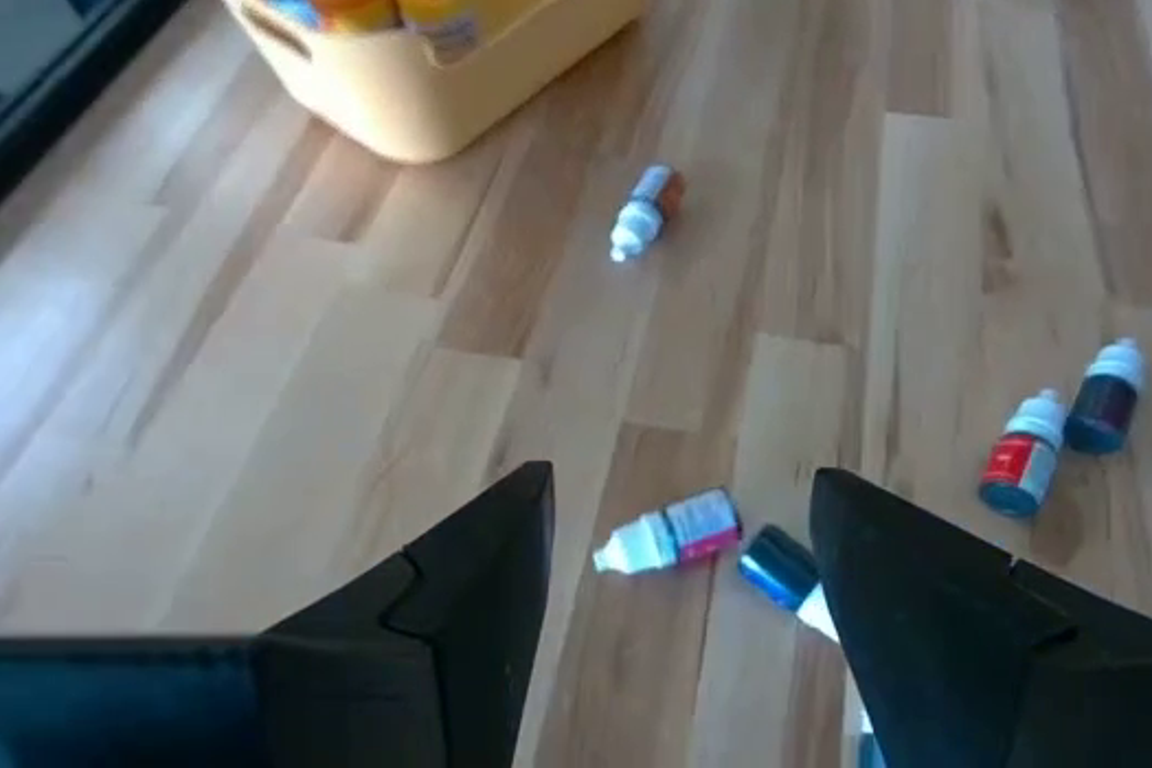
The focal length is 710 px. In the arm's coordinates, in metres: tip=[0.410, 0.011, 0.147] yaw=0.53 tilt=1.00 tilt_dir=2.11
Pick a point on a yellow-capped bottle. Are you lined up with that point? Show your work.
Yellow-capped bottle: at (439, 12)
Where the gripper would land if lowered straight down: (680, 705)
Error right in the image ≈ -0.092 m
Error up in the image ≈ 0.253 m
Image right, in the arm's axes = (cos(yaw), sin(yaw)) = (cos(0.53), sin(0.53)) = (0.863, 0.506)
Image up, in the arm's axes = (-sin(yaw), cos(yaw)) = (-0.506, 0.863)
Move = error right × image right + error up × image up = -0.092 × (0.863, 0.506) + 0.253 × (-0.506, 0.863) = (-0.207, 0.172) m
Goal = tip + move = (0.410, 0.011) + (-0.207, 0.172) = (0.203, 0.183) m
Distance to move = √((-0.207)² + 0.172²) = 0.269 m
Lined up (within 0.02 m)? 0.269 ≥ 0.02, so no
